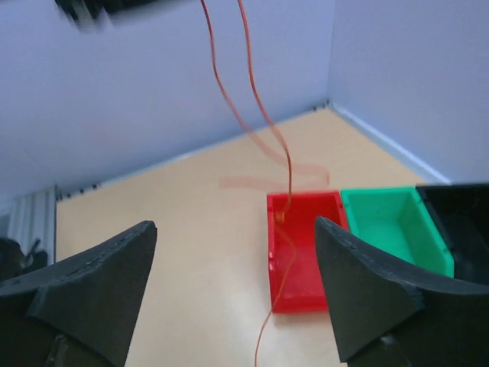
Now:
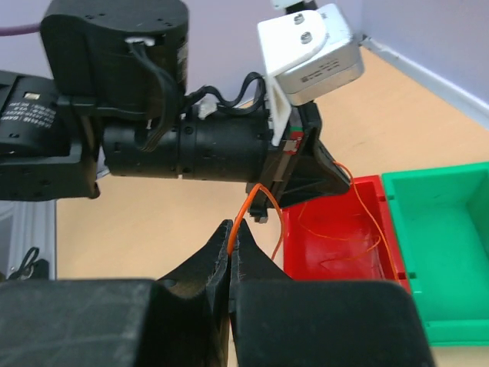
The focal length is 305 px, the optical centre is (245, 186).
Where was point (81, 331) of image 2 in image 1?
on the gripper
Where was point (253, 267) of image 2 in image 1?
on the gripper
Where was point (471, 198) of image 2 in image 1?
[401, 214]
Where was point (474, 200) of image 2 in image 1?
[403, 215]
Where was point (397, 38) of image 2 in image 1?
[351, 105]
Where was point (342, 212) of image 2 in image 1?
[310, 221]
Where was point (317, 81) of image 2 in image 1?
moved
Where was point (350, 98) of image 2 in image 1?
[316, 143]
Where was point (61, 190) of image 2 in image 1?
moved
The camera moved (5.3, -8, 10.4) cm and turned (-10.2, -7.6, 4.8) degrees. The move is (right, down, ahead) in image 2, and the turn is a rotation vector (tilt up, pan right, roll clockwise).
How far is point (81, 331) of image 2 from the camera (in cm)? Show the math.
Match in image 1: it moves with the camera, so can't triangulate
Estimated depth ≈ 3.1 cm
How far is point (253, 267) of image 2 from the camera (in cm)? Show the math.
Match in image 1: it moves with the camera, so can't triangulate
Estimated depth ≈ 8.6 cm
